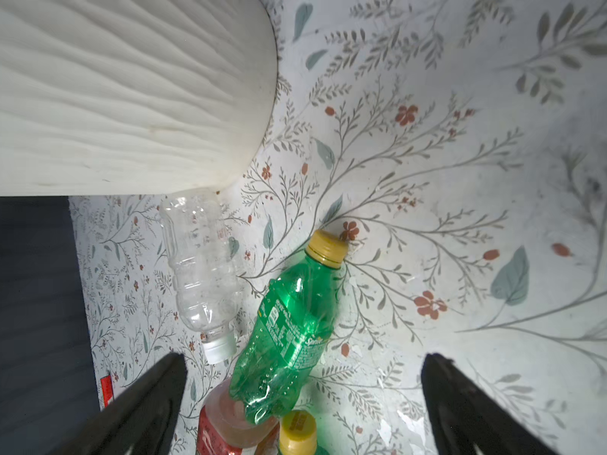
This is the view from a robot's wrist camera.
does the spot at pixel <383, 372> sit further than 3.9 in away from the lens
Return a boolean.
true
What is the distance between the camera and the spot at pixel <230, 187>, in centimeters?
29.3 cm
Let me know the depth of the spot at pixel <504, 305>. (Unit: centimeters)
15.3 cm
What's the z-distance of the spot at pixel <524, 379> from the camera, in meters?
0.149 m
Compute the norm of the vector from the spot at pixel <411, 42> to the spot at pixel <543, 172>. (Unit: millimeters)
115 mm
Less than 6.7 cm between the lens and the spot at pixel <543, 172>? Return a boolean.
false
